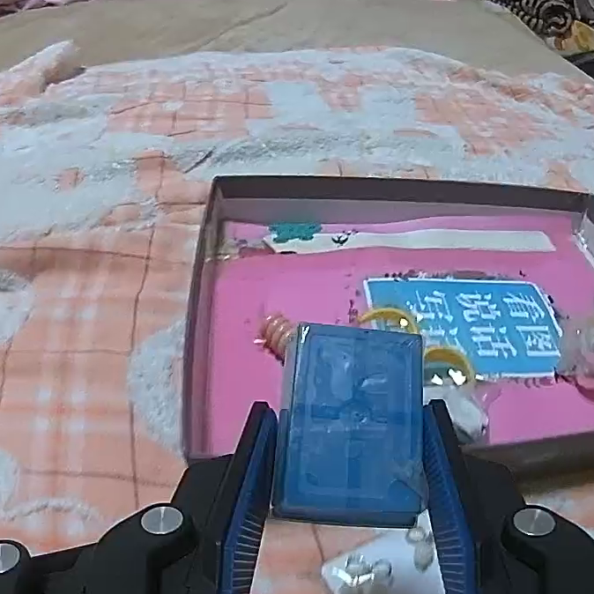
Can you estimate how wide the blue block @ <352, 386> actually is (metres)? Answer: 0.029 m
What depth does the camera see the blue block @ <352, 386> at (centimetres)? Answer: 11.3 cm
